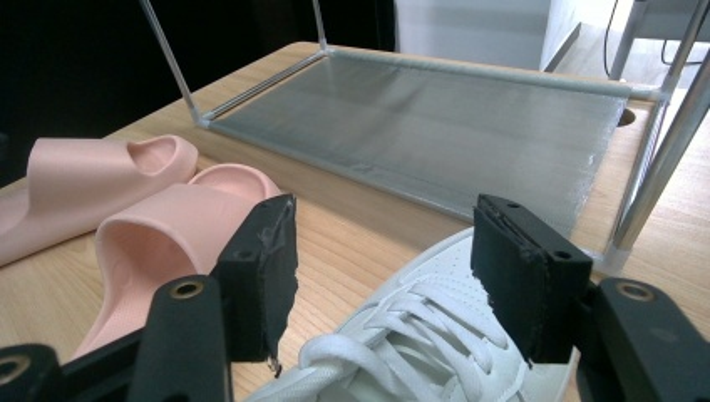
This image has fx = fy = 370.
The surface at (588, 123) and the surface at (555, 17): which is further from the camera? Comparing the surface at (588, 123) with the surface at (555, 17), the object at greater depth is the surface at (555, 17).
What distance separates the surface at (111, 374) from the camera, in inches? From where the picture was taken, the surface at (111, 374) is about 2.4 inches away.
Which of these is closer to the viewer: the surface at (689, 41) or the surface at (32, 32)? Depth-wise, of the surface at (689, 41) and the surface at (32, 32), the nearer is the surface at (689, 41).
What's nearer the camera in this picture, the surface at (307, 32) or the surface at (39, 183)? Measured from the camera, the closer of the surface at (307, 32) and the surface at (39, 183) is the surface at (39, 183).
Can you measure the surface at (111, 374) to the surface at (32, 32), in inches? A string stretched from the surface at (111, 374) to the surface at (32, 32) would measure 48.2 inches.
